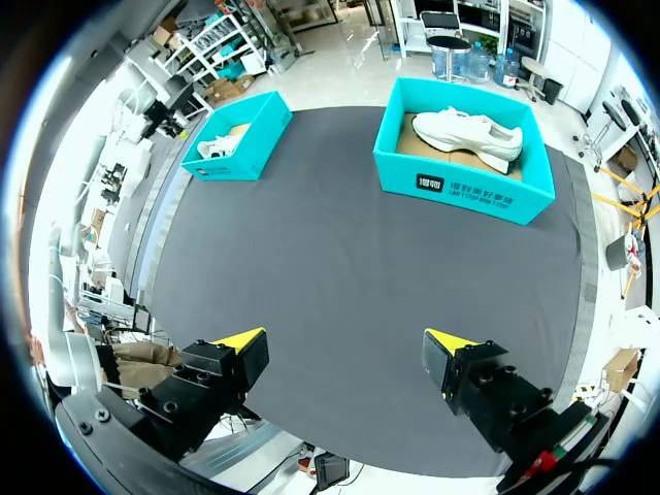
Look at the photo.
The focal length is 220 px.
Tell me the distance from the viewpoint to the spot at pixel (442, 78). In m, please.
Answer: 1.307 m.
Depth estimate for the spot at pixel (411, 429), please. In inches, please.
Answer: 13.5 in.
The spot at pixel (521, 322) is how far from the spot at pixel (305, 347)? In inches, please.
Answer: 19.2 in.
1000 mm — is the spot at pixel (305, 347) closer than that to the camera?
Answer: Yes.
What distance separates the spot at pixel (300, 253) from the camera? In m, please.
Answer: 0.514 m.
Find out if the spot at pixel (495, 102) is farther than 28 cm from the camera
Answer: Yes.
